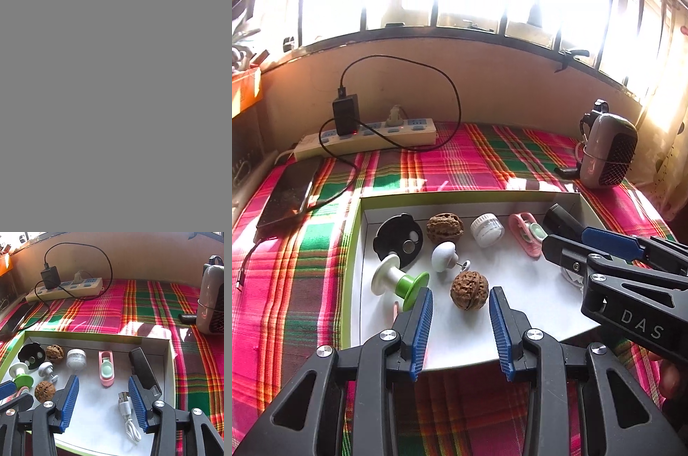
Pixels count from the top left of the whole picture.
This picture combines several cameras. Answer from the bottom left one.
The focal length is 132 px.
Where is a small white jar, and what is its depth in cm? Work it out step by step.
Pixel: (76, 359)
Opposite edges: (66, 361), (86, 361)
Size in pixels = 86 - 66 = 20 px
Real size ≈ 2.7 cm
Distance = focal length * real size / size in pixels = 132 * 2.7 / 20 = 17.8 cm
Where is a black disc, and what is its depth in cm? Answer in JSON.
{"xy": [31, 356], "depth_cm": 19.0}
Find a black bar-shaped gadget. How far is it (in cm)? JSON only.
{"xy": [143, 369], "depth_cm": 14.3}
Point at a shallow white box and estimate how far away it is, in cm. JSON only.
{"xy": [168, 356], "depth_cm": 15.6}
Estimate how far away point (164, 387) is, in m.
0.15
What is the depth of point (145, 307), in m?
0.28
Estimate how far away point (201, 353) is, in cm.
17.5
